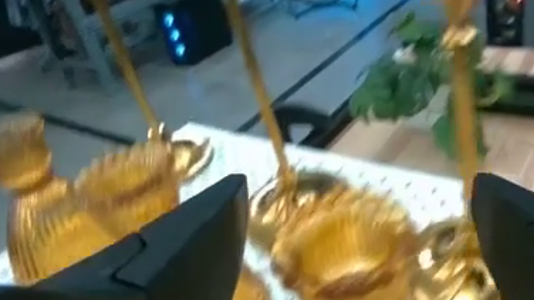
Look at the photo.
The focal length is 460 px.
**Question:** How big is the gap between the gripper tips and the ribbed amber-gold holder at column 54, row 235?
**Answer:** about 21.8 cm

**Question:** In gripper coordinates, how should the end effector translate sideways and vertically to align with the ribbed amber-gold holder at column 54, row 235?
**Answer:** 15.9 cm to the left, 9.2 cm down

